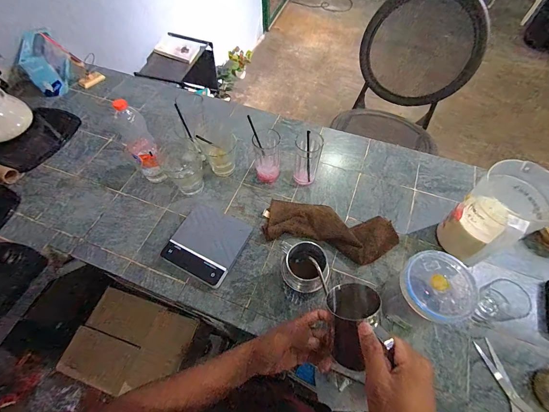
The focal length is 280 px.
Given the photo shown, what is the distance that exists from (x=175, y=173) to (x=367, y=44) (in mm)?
927

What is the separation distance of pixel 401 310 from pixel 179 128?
69.1 cm

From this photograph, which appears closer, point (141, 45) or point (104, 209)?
point (104, 209)

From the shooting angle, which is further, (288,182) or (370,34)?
(370,34)

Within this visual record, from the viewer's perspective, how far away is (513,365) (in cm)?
53.6

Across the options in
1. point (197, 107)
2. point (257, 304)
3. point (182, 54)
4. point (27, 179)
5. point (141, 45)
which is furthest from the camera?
point (141, 45)

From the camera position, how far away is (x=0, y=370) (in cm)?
68.1

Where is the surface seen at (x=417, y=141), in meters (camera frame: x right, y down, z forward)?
(0.638, -0.288, 1.226)

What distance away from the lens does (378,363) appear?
299mm

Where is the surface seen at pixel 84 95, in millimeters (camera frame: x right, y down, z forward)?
(-701, -405, 1012)

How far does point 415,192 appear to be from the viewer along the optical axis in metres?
0.751

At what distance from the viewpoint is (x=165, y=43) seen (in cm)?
157.7

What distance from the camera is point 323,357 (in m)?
0.419

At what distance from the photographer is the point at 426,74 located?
3.670 ft

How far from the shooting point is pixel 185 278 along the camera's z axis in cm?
63.1

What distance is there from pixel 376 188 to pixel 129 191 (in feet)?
2.229

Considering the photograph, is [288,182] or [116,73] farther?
[116,73]

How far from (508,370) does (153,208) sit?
2.795ft

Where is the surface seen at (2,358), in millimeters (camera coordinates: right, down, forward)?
(-670, 374, 675)

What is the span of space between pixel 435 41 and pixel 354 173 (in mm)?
720

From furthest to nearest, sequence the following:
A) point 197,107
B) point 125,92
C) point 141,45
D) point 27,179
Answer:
point 141,45
point 125,92
point 27,179
point 197,107

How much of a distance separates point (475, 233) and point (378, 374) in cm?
39.6

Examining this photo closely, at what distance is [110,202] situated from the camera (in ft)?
2.442
